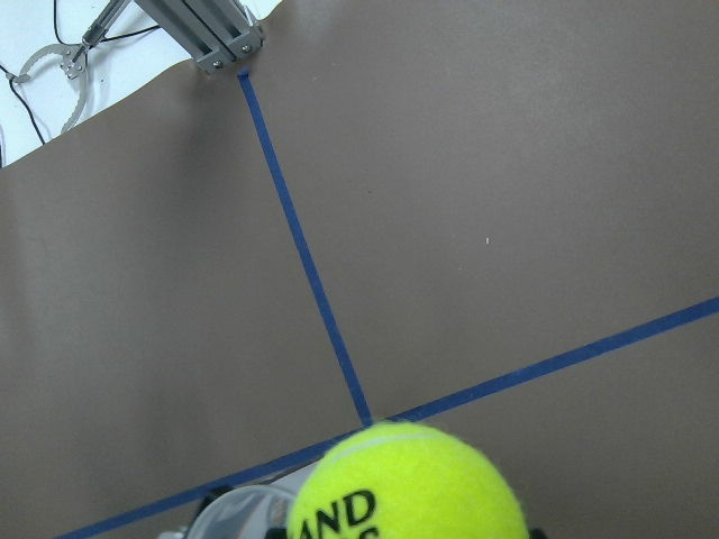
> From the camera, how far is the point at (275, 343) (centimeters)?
44.6 centimeters
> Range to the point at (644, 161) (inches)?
15.2 inches
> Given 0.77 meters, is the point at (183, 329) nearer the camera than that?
yes
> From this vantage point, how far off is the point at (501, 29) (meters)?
0.437 meters
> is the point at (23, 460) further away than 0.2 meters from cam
yes
